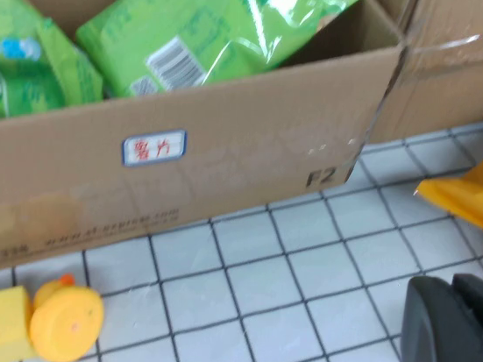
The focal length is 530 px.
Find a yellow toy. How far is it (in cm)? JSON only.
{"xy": [7, 330], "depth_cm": 31.9}
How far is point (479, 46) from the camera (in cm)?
39.7
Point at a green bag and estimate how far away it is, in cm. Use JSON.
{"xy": [200, 24], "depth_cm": 35.8}
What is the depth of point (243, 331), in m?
0.367
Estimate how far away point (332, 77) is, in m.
0.322
